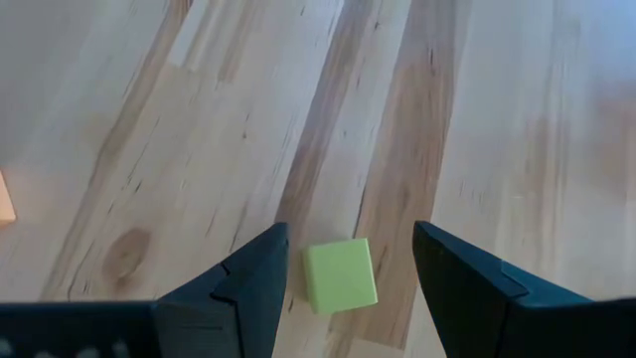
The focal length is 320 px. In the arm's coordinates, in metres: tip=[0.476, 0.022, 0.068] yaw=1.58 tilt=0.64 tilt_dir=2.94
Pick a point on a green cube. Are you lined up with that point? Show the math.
Green cube: pixel (339, 268)
Where the gripper would land if it went straight down: (332, 244)
Offset right in the picture ≈ 0.004 m
Offset up in the picture ≈ -0.010 m
Picture right, in the arm's axes = (cos(yaw), sin(yaw)) = (cos(1.58), sin(1.58)) = (-0.009, 1.000)
Picture up, in the arm's axes = (-sin(yaw), cos(yaw)) = (-1.000, -0.009)
Move = offset right × picture right + offset up × picture up = 0.004 × (-0.009, 1.000) + (-0.010) × (-1.000, -0.009) = (0.010, 0.004) m
New position = tip + move = (0.476, 0.022) + (0.010, 0.004) = (0.486, 0.026) m
Length of the move = √(0.010² + 0.004²) = 0.011 m
Lined up (within 0.02 m)? 0.011 < 0.02, so yes
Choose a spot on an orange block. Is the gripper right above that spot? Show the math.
Orange block: pixel (7, 214)
Where the gripper would land if it went straight down: (332, 244)
Offset right in the picture ≈ -0.155 m
Offset up in the picture ≈ 0.013 m
Picture right, in the arm's axes = (cos(yaw), sin(yaw)) = (cos(1.58), sin(1.58)) = (-0.009, 1.000)
Picture up, in the arm's axes = (-sin(yaw), cos(yaw)) = (-1.000, -0.009)
Move = offset right × picture right + offset up × picture up = -0.155 × (-0.009, 1.000) + 0.013 × (-1.000, -0.009) = (-0.012, -0.155) m
New position = tip + move = (0.476, 0.022) + (-0.012, -0.155) = (0.464, -0.133) m
Length of the move = √((-0.012)² + (-0.155)²) = 0.155 m
Lined up (within 0.02 m)? 0.155 ≥ 0.02, so no
